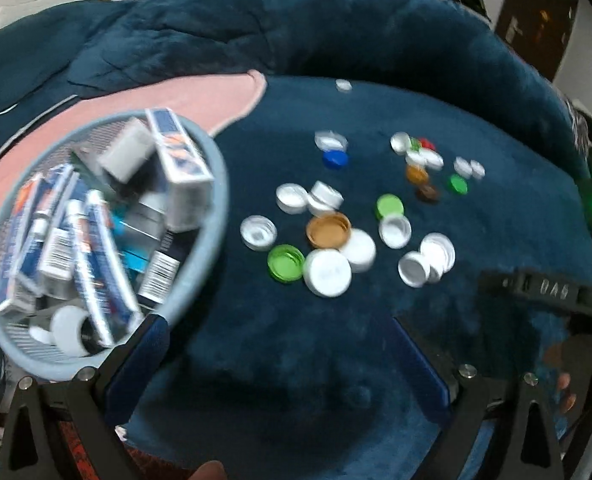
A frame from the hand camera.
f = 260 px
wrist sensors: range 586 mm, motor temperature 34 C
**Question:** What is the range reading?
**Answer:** 586 mm

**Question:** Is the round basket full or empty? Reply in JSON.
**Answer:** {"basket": "full"}

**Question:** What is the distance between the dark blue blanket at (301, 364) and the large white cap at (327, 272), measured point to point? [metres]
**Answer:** 0.074 metres

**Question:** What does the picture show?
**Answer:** It shows loose plastic caps on a dark blue blanket beside a basket of small boxes and tubes, seen between black gripper jaws.

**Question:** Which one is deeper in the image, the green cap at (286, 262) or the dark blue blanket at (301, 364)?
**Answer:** the green cap

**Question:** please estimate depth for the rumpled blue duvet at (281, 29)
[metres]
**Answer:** 0.396 metres

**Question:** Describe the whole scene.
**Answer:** Bottle caps in white, green, brown, blue and other colours are scattered on a dark blue plush blanket. To the left is a round grey-blue basket holding small boxes and tubes, with pink fabric behind it. Black gripper jaws reach in from the bottom and right edges.

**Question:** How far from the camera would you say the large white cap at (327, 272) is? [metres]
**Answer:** 0.205 metres

